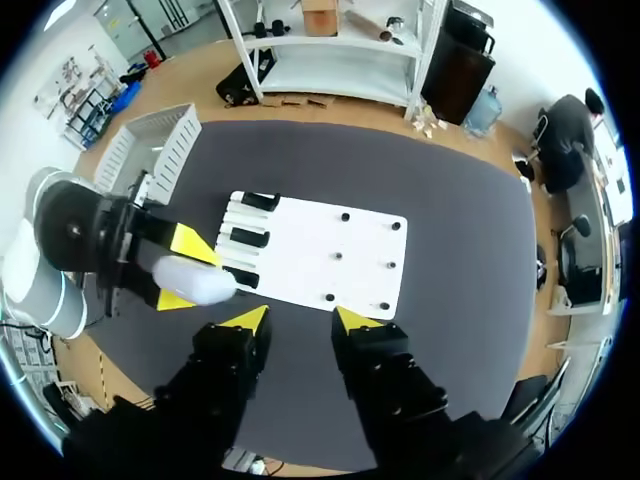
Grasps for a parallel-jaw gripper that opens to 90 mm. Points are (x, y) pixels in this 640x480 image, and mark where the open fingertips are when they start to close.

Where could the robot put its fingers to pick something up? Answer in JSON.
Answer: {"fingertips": [[259, 216], [267, 192]]}

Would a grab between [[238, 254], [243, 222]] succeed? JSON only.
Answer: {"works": true}

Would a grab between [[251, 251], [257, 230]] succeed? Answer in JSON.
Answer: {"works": true}

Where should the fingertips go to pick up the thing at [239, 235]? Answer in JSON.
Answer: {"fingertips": [[251, 253], [258, 228]]}

